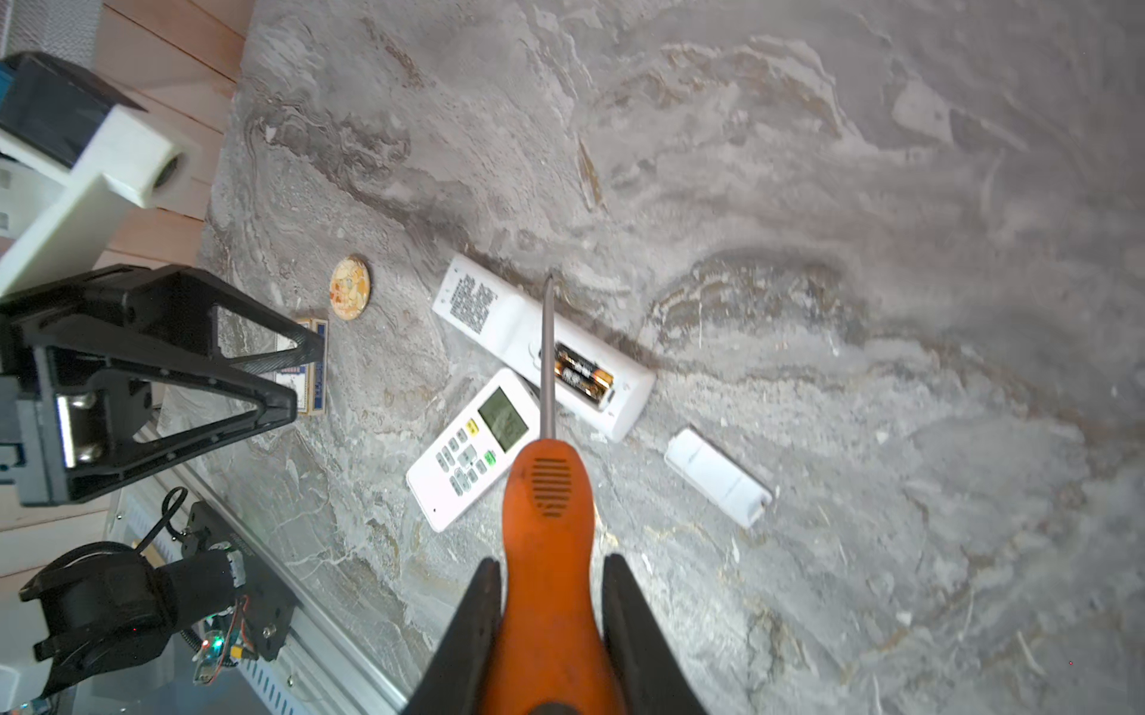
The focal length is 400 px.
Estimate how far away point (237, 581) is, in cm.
42.1
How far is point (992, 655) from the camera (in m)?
0.190
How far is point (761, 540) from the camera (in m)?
0.233
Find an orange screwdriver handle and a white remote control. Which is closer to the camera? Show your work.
Orange screwdriver handle: pixel (550, 664), depth ≈ 6.3 cm
White remote control: pixel (486, 435), depth ≈ 29.9 cm
Compare the depths: 6.3 < 29.9
Closer to the camera: orange screwdriver handle
